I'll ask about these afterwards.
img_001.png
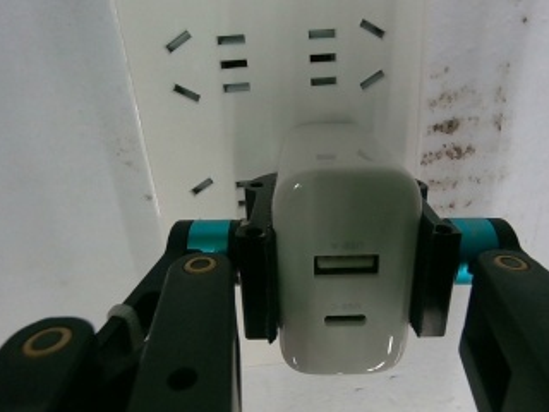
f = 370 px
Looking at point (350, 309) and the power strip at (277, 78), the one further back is the power strip at (277, 78).
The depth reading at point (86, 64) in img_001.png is 13.1 centimetres.
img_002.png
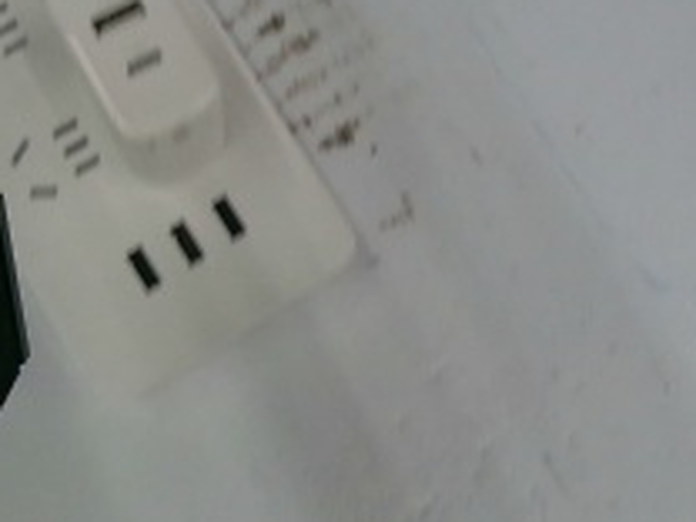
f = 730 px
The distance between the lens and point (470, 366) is 24.3 centimetres.
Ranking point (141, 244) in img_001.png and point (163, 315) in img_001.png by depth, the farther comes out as point (141, 244) in img_001.png.
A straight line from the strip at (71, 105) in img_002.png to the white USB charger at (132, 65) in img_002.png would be 2.7 centimetres long.
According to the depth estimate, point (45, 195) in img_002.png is 19.9 centimetres from the camera.
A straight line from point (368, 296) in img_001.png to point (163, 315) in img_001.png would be 4.6 centimetres long.
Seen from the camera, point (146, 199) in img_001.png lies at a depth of 14.9 centimetres.
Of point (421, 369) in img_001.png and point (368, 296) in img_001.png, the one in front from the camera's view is point (368, 296) in img_001.png.
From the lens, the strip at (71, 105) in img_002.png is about 20.3 centimetres away.
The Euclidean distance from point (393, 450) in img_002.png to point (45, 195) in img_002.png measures 13.1 centimetres.
